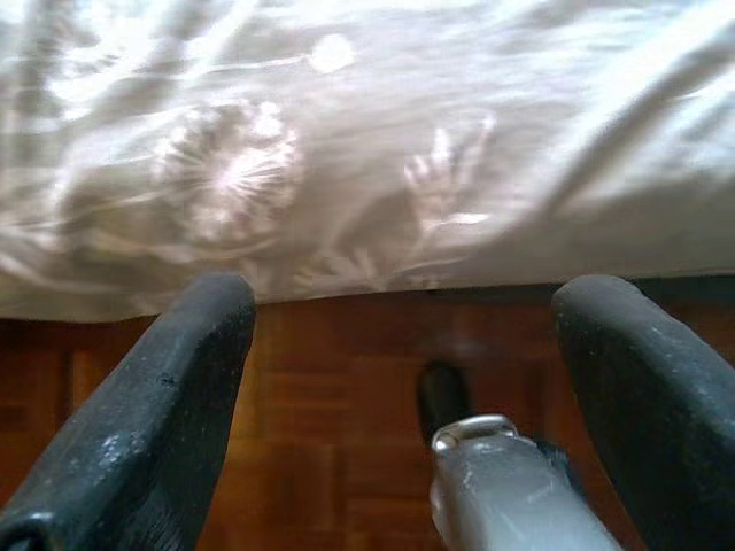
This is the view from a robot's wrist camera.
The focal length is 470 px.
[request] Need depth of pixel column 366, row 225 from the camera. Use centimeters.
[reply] about 27.0 cm
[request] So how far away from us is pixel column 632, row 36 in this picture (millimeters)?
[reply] about 232 mm
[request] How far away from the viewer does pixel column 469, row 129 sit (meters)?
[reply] about 0.246 m
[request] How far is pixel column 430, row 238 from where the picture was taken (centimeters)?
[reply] about 27.0 cm
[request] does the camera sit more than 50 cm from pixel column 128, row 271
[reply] nope
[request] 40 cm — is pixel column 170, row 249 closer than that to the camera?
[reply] yep
